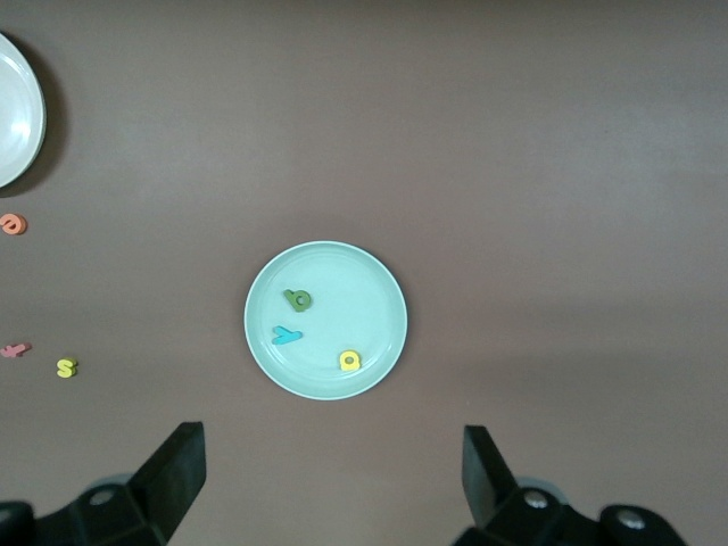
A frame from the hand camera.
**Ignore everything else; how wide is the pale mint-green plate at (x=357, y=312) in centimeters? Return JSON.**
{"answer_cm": 19.8}

